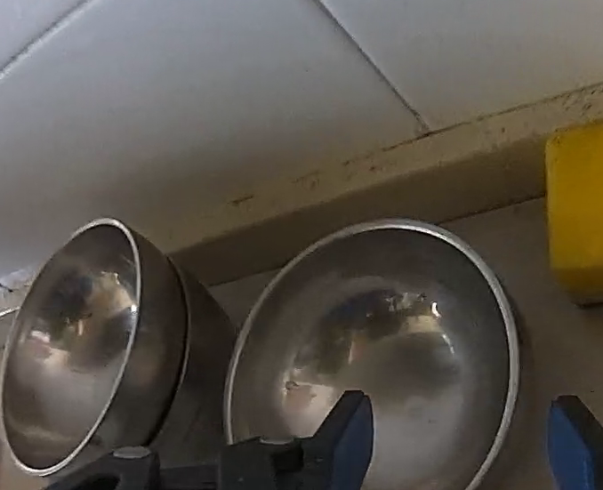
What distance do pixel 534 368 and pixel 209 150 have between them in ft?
0.538

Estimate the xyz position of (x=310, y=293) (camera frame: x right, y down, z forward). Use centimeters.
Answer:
(0.4, 1.9, 26.0)

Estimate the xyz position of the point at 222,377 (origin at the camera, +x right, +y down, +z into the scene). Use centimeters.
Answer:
(-3.5, 5.7, 28.4)

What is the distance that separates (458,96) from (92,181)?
181mm

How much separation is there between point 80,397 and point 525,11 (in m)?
0.270

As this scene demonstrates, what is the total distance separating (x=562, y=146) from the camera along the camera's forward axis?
223 mm

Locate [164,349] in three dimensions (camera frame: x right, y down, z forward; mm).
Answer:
(-55, 41, 259)

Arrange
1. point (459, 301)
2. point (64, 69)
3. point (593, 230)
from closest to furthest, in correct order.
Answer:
point (593, 230) → point (459, 301) → point (64, 69)

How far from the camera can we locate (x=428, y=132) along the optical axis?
0.870 feet

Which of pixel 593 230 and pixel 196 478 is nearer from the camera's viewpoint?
pixel 196 478

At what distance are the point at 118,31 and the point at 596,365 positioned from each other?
8.38 inches

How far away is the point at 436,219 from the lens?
0.288m

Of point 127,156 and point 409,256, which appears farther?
point 127,156

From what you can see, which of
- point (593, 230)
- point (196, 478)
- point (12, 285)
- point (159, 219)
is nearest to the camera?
point (196, 478)

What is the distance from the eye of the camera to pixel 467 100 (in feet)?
0.800

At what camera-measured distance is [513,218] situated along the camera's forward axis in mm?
268

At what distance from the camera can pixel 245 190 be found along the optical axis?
0.314 m

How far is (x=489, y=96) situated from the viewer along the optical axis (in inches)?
9.48

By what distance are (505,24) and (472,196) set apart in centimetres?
8.2

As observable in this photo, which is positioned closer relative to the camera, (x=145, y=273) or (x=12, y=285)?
(x=145, y=273)

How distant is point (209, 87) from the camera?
0.253m

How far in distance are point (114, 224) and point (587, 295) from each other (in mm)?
196

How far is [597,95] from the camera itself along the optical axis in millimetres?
224
